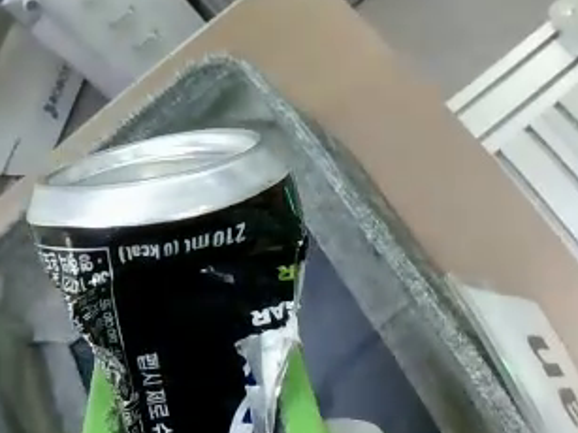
**Question:** Tell me how far into the scene the spot at (507, 183) sits, measured from the camera. (Unit: inches)
**Answer:** Approximately 13.6 inches.

**Question:** Tell me how far into the scene the spot at (433, 223) sits, measured from the camera. (Unit: inches)
**Answer:** Approximately 14.0 inches.

**Question:** Tell me how far into the scene the spot at (477, 232) sits, measured from the camera. (Unit: inches)
**Answer:** Approximately 13.5 inches.

**Question:** Tell me how far into the scene the spot at (420, 416) sits, measured from the camera. (Unit: inches)
**Answer:** Approximately 11.9 inches.

**Question:** Tell me how far into the scene the spot at (407, 12) sits, measured from the camera. (Unit: inches)
**Answer:** Approximately 58.3 inches.

**Question:** Tell me how far into the scene the spot at (108, 206) sits, measured from the camera. (Unit: inches)
**Answer:** Approximately 4.4 inches.

